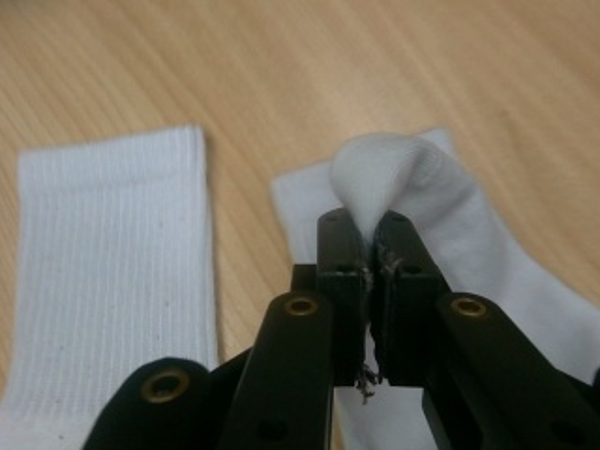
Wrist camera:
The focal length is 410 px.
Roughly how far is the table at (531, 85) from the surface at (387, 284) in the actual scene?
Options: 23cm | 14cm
14cm
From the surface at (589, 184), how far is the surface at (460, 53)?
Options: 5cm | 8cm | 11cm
8cm
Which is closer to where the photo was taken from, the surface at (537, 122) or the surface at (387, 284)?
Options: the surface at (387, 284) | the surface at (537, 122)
the surface at (387, 284)
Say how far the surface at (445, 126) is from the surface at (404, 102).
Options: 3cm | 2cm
2cm
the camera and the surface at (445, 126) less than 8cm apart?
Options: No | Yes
No
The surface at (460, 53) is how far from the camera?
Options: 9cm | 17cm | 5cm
17cm
